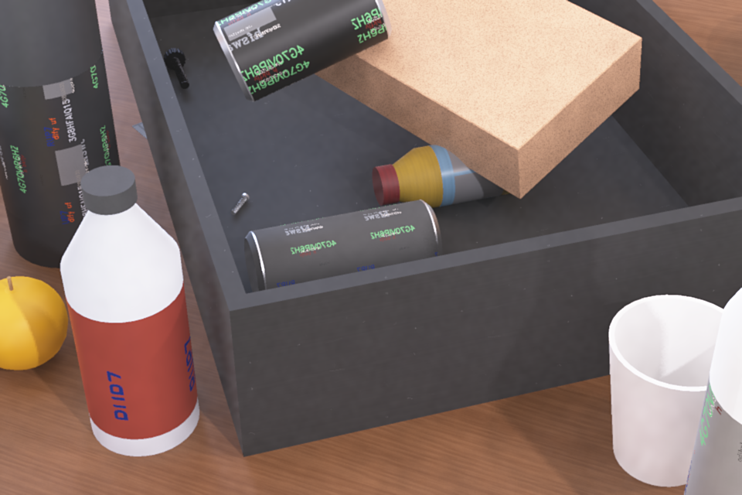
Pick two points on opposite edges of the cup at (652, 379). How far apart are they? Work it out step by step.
True span ≈ 11.2 cm
Edge pixels: (632, 475), (671, 295)
Span in the image = sqrt((671 - 632)^2 + (475 - 295)^2) = 184 px
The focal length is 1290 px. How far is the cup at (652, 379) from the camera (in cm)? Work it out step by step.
Depth = focal length * true span / span in the image = 1290 * 11.2 / 184 = 78.5 cm
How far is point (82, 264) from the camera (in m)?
0.730
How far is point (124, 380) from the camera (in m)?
0.767
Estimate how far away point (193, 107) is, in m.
1.126
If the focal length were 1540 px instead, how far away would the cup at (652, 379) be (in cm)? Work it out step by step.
Depth = focal length * true span / span in the image = 1540 * 11.2 / 184 = 93.7 cm
